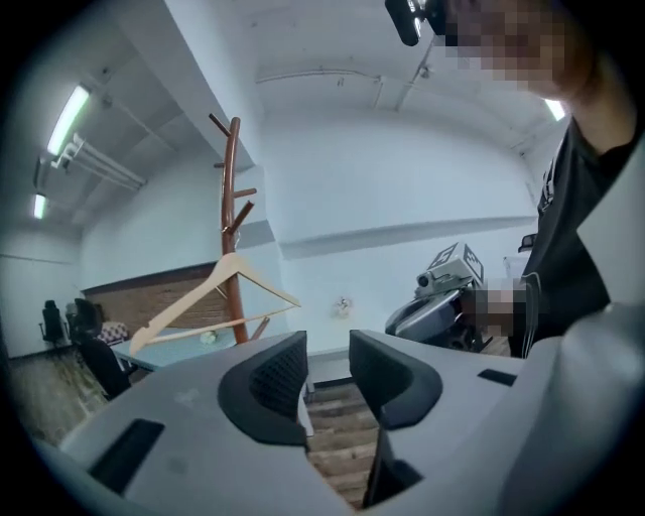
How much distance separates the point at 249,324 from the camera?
1118 mm

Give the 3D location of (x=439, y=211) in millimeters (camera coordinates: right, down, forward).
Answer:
(1191, -477, 1324)

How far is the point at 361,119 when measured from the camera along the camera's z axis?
1.360 meters

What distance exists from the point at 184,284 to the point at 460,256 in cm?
206.6

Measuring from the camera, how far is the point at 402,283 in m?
1.335

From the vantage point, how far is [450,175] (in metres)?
1.354

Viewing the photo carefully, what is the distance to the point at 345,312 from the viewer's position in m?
1.149

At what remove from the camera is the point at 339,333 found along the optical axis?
1.281 meters

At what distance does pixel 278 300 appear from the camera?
45.57 inches

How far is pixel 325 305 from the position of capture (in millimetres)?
1294

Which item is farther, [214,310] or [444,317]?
[214,310]

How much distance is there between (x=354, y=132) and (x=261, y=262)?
1.610m

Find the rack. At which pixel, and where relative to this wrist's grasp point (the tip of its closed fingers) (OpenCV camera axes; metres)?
(228, 203), offset (-0.252, -0.190, 0.226)

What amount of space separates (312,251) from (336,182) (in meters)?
0.657

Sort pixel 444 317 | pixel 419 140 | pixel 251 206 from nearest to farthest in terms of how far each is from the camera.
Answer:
1. pixel 444 317
2. pixel 251 206
3. pixel 419 140

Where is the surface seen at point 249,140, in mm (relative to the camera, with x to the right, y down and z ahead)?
(-598, -927, 962)

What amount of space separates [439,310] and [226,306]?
166.3 cm
